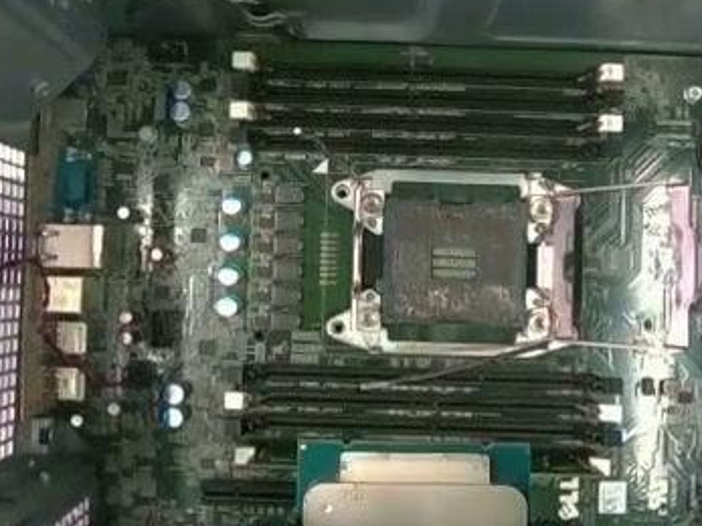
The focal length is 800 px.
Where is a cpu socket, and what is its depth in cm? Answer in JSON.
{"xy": [464, 253], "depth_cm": 33.1}
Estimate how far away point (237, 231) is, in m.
0.332
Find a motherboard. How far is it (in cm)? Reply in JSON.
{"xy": [375, 243], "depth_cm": 33.1}
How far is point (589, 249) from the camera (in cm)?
33.4
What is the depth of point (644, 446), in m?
0.331
